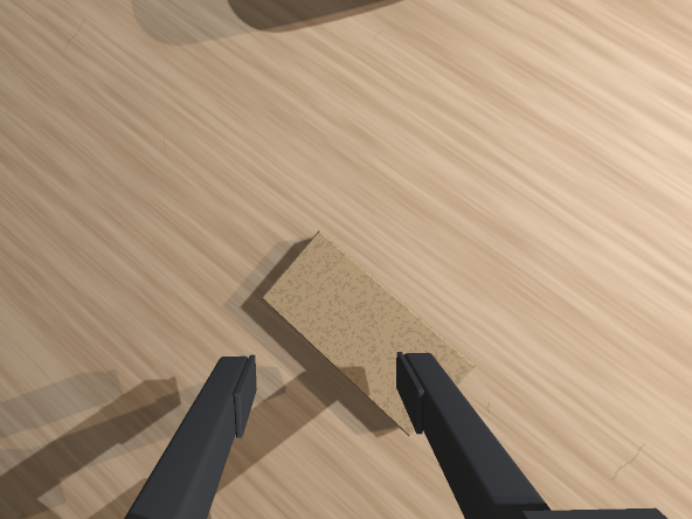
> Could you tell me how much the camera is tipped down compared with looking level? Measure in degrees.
83°
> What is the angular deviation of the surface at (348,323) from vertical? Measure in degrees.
90°
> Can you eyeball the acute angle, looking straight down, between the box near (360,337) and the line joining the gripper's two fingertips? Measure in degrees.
42°
